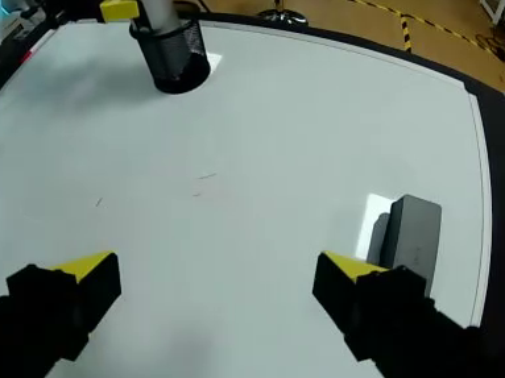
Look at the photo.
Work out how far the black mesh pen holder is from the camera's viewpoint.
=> 32.8 cm
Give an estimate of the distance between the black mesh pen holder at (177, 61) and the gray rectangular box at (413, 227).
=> 31.3 cm
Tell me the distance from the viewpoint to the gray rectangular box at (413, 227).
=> 18.6 cm
